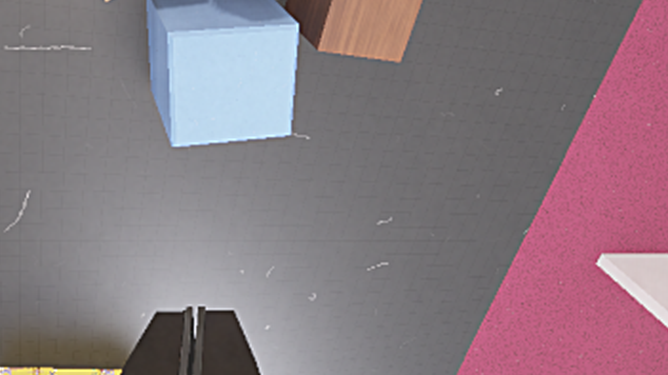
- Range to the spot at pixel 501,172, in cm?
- Its depth is about 37.4 centimeters.
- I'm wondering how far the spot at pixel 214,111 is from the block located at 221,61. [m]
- Roughly 0.018 meters in a straight line.
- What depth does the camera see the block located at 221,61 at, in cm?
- Roughly 22.0 centimeters.
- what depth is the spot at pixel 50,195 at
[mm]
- It's about 279 millimeters away.
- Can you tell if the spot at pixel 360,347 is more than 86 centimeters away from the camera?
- Nope
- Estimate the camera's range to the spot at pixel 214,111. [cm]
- Maybe 22.8 centimeters.
